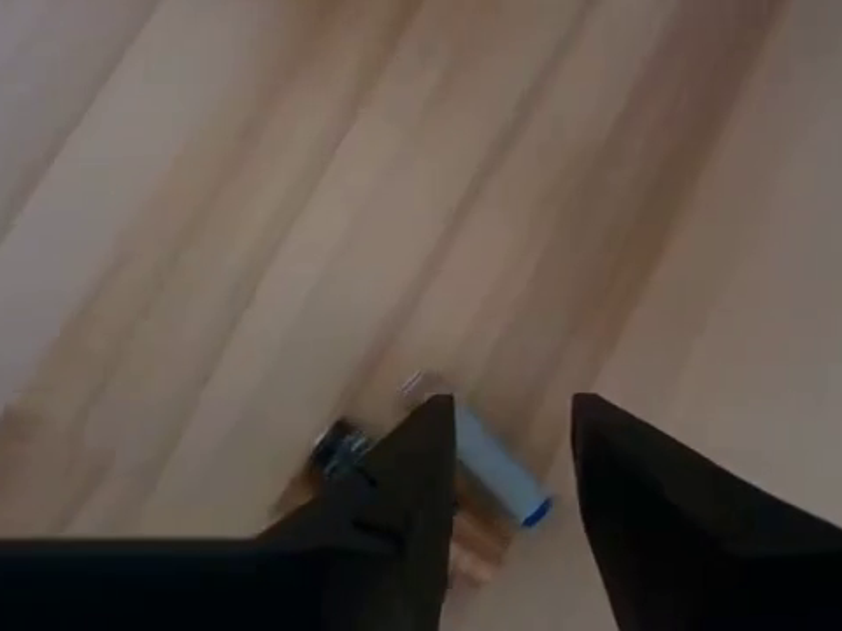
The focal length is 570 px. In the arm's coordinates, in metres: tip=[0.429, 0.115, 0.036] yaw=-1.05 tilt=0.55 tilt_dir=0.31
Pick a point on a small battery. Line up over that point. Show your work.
Small battery: pixel (493, 474)
Going straight down, the gripper lands at: (486, 421)
Gap right in the picture ≈ 0.001 m
Gap up in the picture ≈ -0.012 m
Picture right, in the arm's axes = (cos(yaw), sin(yaw)) = (cos(-1.05), sin(-1.05)) = (0.498, -0.867)
Picture up, in the arm's axes = (-sin(yaw), cos(yaw)) = (0.867, 0.498)
Move = gap right × picture right + gap up × picture up = 0.001 × (0.498, -0.867) + (-0.012) × (0.867, 0.498) = (-0.010, -0.007) m
Goal = tip + move = (0.429, 0.115) + (-0.010, -0.007) = (0.419, 0.108) m
Distance to move = √((-0.010)² + (-0.007)²) = 0.012 m
Lined up before the move (within 0.02 m)? 0.012 < 0.02, so yes
